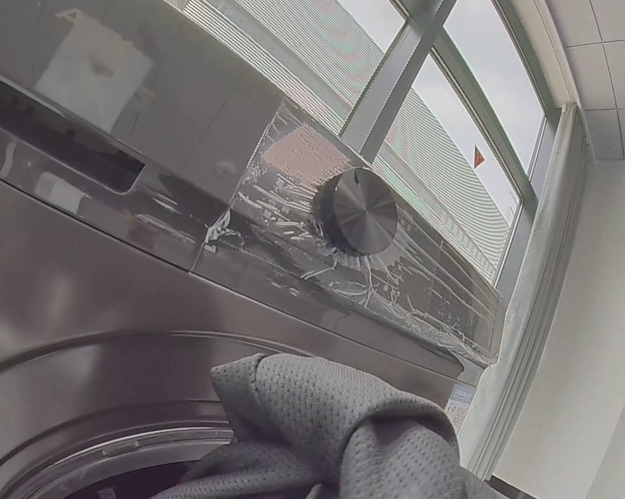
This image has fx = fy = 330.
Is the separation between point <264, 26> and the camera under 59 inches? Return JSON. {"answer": true}
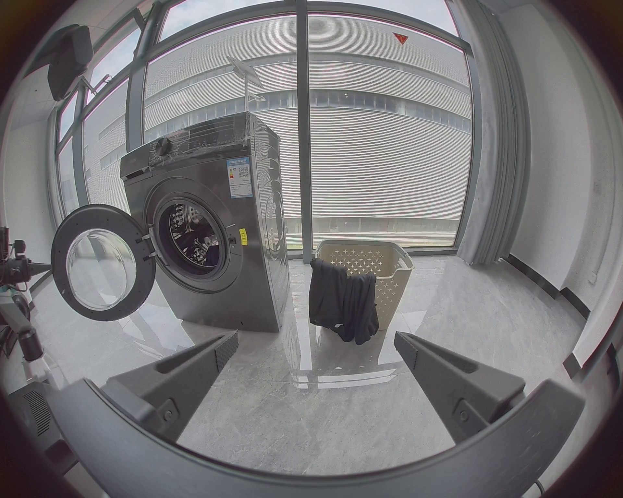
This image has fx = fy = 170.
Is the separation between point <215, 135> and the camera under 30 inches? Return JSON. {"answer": true}
